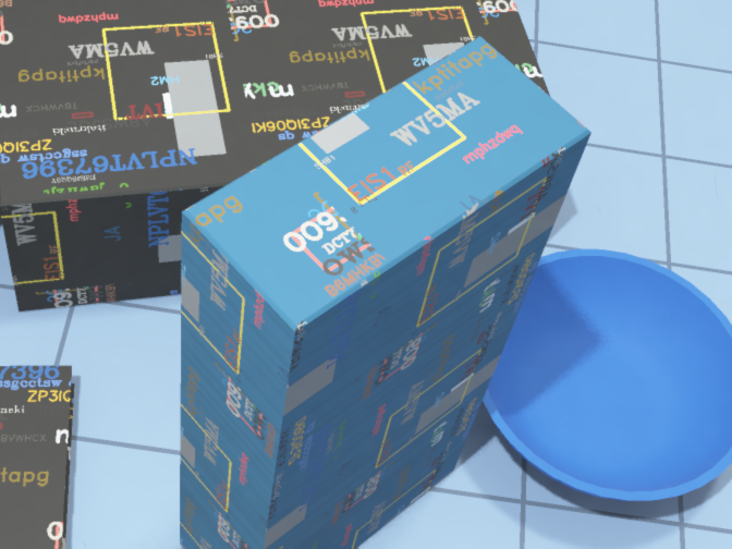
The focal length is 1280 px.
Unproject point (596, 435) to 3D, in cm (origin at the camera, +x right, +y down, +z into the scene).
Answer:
(7.8, 5.5, 43.7)

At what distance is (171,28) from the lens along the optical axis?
0.44 meters

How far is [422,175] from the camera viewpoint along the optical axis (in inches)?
10.68

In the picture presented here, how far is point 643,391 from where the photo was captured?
0.45m

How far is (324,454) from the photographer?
0.31 metres

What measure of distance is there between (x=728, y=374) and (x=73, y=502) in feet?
0.72

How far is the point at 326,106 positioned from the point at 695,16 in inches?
8.59

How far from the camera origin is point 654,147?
52.1 cm

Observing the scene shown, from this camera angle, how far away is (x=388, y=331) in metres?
0.28

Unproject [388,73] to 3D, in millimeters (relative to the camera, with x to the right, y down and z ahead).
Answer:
(8, -69, 441)

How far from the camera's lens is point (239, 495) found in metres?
0.33

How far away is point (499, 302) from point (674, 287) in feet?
0.47

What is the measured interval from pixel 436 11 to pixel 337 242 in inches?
8.78

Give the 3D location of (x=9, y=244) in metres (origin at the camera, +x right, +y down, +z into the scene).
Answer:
(-0.114, -0.010, 0.408)

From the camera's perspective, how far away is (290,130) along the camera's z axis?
0.42 metres

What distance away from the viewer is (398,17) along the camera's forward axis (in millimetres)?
457
